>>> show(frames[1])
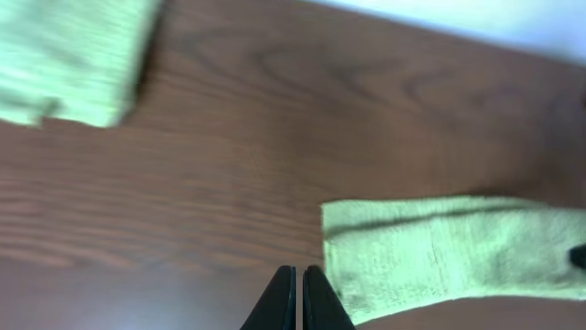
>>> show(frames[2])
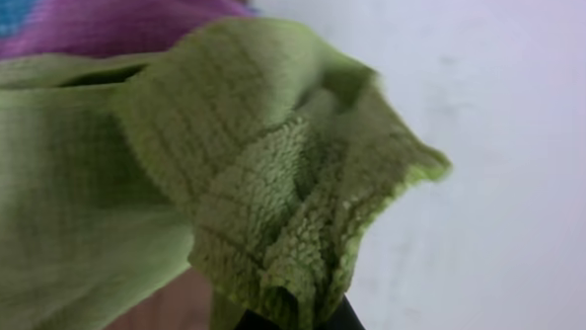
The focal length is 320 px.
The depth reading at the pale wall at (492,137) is 0.247 metres.
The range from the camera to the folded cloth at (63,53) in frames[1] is 0.273 metres.
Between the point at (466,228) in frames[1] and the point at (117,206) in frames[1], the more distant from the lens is the point at (466,228) in frames[1].
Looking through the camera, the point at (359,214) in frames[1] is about 0.377 metres away.
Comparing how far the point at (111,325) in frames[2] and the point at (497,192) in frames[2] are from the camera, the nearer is the point at (111,325) in frames[2].
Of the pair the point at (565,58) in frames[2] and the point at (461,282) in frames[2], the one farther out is the point at (461,282) in frames[2].
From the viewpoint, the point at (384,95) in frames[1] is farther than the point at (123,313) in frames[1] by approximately 0.119 metres.
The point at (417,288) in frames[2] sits 0.308 metres from the camera.
